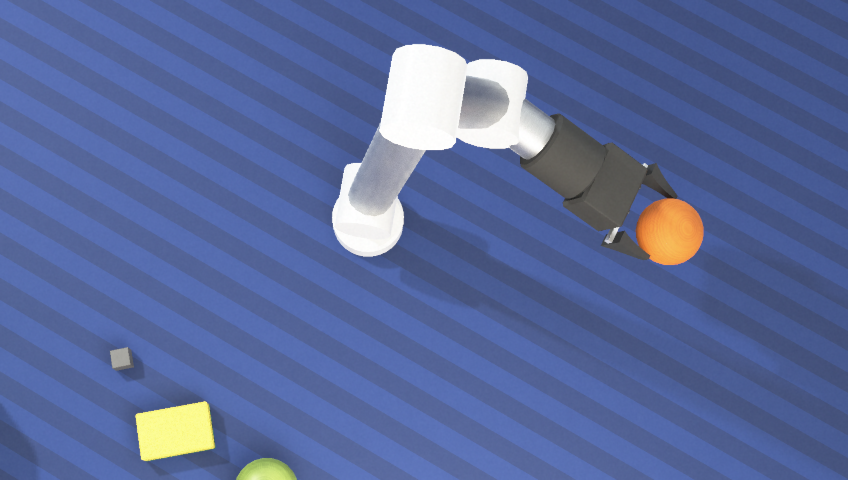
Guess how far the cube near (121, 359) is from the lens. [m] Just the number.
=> 1.52
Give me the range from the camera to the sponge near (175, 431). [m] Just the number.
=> 1.49
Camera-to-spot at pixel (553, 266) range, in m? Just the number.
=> 1.59
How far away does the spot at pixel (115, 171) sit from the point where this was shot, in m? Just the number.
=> 1.60
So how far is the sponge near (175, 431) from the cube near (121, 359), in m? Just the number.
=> 0.12
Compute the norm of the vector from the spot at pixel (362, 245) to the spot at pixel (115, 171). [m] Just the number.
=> 0.35
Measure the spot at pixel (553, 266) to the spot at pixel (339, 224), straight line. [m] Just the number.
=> 0.31
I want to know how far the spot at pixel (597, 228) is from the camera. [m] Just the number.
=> 1.39
